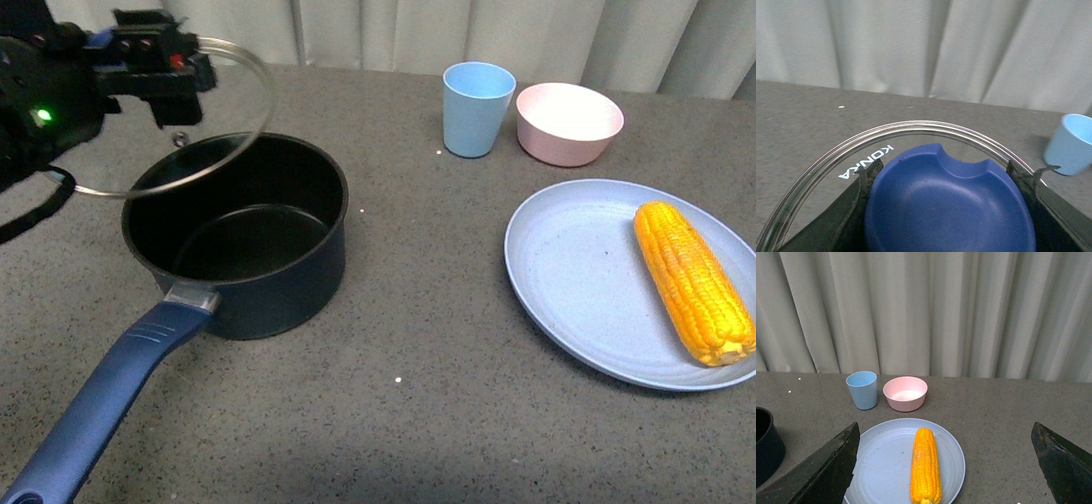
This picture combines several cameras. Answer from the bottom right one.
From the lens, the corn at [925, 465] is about 0.351 m away.
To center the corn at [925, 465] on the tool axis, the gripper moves 0.007 m to the left and 0.229 m down.
